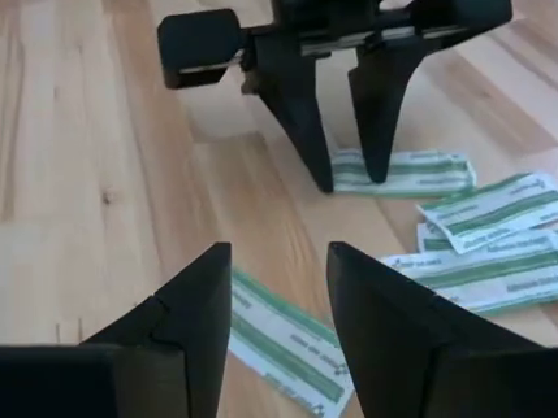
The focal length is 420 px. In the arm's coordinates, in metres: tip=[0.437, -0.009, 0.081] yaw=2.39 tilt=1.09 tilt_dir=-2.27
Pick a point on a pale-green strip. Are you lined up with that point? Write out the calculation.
Pale-green strip: at (288, 361)
Spot straight below the gripper: (288, 381)
Offset right in the image ≈ 0.000 m
Offset up in the image ≈ 0.008 m
Image right, in the arm's axes = (cos(yaw), sin(yaw)) = (cos(2.39), sin(2.39)) = (-0.731, 0.683)
Image up, in the arm's axes = (-sin(yaw), cos(yaw)) = (-0.683, -0.731)
Move = offset right · image right + offset up · image up = 0.000 · (-0.731, 0.683) + 0.008 · (-0.683, -0.731) = (-0.005, -0.006) m
Target = tip + move = (0.437, -0.009) + (-0.005, -0.006) = (0.432, -0.015) m
Distance to move = √((-0.005)² + (-0.006)²) = 0.008 m
Lined up (within 0.02 m)? 0.008 < 0.02, so yes
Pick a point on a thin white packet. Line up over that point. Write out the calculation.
Thin white packet: at (481, 214)
Spot straight below the gripper: (288, 381)
Offset right in the image ≈ 0.107 m
Offset up in the image ≈ 0.080 m
Image right, in the arm's axes = (cos(yaw), sin(yaw)) = (cos(2.39), sin(2.39)) = (-0.731, 0.683)
Image up, in the arm's axes = (-sin(yaw), cos(yaw)) = (-0.683, -0.731)
Move = offset right · image right + offset up · image up = 0.107 · (-0.731, 0.683) + 0.080 · (-0.683, -0.731) = (-0.133, 0.015) m
Target = tip + move = (0.437, -0.009) + (-0.133, 0.015) = (0.304, 0.006) m
Distance to move = √((-0.133)² + 0.015²) = 0.134 m
Lined up to begin with (within 0.02 m)? 0.134 ≥ 0.02, so no
